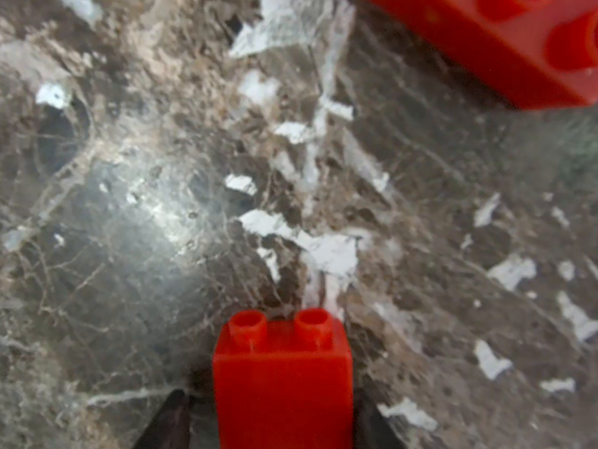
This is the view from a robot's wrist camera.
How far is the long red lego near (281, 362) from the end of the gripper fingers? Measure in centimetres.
2.3 centimetres
